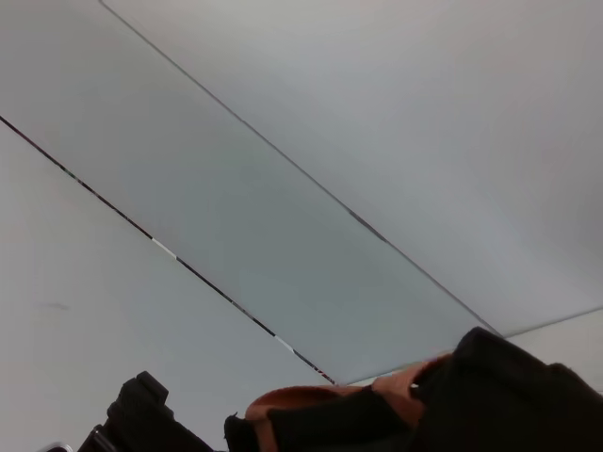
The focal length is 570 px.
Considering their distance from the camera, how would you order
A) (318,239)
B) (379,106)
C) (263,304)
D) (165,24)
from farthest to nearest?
(263,304), (318,239), (165,24), (379,106)

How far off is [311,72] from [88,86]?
341mm

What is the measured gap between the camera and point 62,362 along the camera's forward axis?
81.4 cm

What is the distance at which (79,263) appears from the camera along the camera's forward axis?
0.866 m

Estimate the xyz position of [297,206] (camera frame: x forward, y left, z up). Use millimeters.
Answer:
(649, 13, 24)

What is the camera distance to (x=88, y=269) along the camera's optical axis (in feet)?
2.845

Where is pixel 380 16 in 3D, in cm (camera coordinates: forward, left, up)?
(41.7, -5.2, 15.3)

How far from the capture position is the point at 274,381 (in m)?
0.922

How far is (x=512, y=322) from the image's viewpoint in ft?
1.945

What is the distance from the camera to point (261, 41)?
1.634 ft

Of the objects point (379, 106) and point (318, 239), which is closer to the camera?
point (379, 106)

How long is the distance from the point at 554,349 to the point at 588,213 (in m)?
0.192

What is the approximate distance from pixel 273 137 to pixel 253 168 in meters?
0.069

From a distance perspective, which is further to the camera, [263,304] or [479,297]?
[263,304]

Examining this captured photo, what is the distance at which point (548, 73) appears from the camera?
0.381 meters

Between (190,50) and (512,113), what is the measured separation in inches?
12.18

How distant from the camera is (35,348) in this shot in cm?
80.6

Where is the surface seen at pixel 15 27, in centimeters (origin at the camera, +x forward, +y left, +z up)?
(68.3, 34.8, 23.7)

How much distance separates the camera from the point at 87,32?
2.040ft

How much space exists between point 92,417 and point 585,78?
0.741 meters

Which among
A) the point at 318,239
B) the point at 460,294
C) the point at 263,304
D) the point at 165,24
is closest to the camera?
the point at 165,24

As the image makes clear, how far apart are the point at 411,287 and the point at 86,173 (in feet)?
1.749

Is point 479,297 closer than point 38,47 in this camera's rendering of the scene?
Yes
